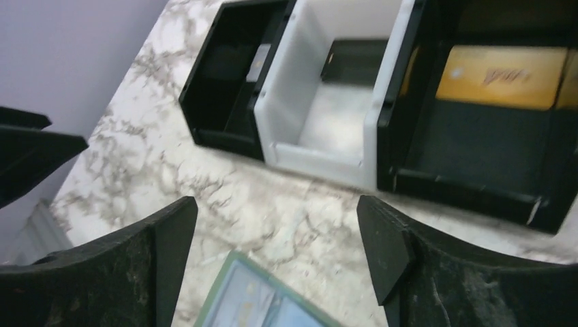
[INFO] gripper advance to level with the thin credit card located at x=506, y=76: 13.7 centimetres
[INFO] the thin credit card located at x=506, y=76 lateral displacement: 19.5 centimetres to the right
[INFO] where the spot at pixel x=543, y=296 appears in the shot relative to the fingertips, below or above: below
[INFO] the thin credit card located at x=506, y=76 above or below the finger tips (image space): above
